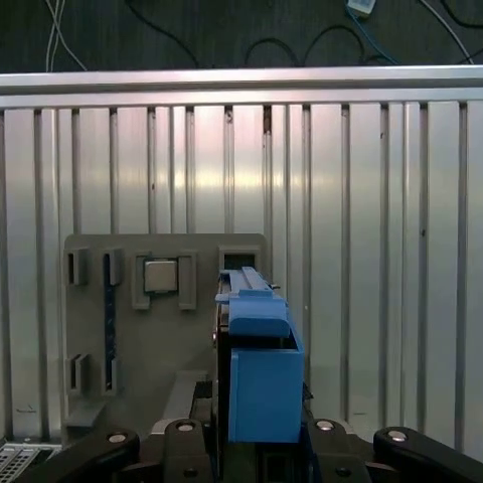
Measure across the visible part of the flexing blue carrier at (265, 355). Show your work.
Physical span ≈ 2.1 cm
Endpoints: (230, 358), (303, 352)
Span in the image = √((303 − 230)² + (358 − 352)²) = 73 px
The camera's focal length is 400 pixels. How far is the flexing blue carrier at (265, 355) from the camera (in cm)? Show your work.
Distance = focal length × physical span / span in the image = 400 × 2.1 / 73 = 11.5 cm
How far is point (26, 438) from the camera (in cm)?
42.6
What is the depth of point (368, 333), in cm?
41.5
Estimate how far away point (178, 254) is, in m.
0.401
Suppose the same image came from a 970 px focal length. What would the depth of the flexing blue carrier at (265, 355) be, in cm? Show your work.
Distance = focal length × physical span / span in the image = 970 × 2.1 / 73 = 27.9 cm
